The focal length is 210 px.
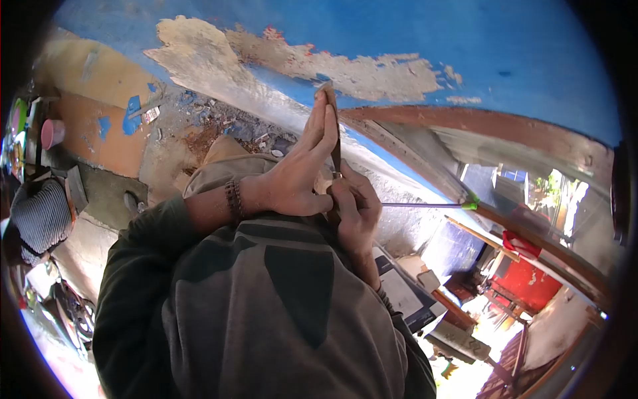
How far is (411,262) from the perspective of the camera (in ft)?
6.04

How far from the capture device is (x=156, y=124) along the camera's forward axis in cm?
85.7

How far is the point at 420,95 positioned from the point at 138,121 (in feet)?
4.42

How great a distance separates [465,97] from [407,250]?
2.12 meters

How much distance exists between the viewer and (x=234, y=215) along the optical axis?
9.20 inches

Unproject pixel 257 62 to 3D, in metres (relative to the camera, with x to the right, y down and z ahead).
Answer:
(-0.079, -0.179, 0.233)

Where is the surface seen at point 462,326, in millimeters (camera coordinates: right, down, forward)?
(1261, 1137, 1121)

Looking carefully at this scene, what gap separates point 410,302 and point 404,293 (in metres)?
0.09

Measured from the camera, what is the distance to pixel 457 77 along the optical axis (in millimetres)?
96

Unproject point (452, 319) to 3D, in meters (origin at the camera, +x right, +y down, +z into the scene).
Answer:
(1.141, 1.043, 1.156)

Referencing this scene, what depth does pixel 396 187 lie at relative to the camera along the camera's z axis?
5.081ft

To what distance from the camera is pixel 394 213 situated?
164.8 cm

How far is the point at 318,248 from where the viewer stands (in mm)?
243

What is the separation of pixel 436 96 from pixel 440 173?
471mm

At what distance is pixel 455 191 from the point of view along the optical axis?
0.60m

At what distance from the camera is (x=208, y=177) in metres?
0.38
